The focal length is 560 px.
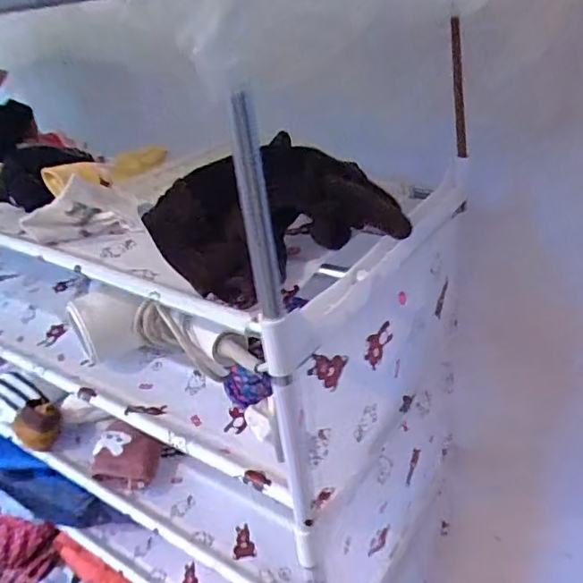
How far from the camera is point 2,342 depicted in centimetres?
66.0

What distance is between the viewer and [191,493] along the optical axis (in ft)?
2.104

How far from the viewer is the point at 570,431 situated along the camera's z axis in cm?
61.3

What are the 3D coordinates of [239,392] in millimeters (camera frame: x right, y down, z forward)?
(-46, 88, 486)

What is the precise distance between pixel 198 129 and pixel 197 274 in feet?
2.450

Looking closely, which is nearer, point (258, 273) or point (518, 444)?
point (258, 273)

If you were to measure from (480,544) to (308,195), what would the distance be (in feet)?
1.972

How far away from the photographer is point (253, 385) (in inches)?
18.83

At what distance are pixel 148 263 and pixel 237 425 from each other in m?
0.164

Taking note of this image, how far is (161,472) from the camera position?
2.172 ft

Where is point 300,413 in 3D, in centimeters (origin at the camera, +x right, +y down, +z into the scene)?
(0.6, 7.3, 33.5)

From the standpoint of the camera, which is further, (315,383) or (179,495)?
(179,495)

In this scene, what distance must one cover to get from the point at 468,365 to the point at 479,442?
0.113 m

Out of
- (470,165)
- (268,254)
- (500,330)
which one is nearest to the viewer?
(268,254)

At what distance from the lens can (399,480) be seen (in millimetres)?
509

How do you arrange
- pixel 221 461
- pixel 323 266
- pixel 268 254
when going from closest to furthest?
pixel 268 254 < pixel 323 266 < pixel 221 461

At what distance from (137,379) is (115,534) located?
35.8 centimetres

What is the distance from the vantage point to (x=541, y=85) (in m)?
0.468

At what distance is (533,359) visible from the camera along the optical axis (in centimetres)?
62.9

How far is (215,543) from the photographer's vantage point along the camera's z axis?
0.586 m

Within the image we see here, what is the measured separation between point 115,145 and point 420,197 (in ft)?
2.676

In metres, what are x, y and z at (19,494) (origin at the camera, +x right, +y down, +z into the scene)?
(-0.413, 0.308, 0.845)

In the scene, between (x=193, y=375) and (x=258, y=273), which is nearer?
(x=258, y=273)
